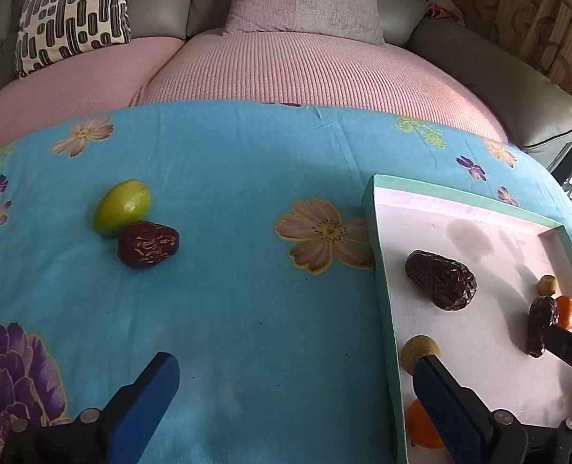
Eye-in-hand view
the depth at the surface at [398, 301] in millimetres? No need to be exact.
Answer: 188 millimetres
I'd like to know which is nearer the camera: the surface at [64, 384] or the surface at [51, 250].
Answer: The surface at [64, 384]
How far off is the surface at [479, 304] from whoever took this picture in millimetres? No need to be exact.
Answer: 192 millimetres
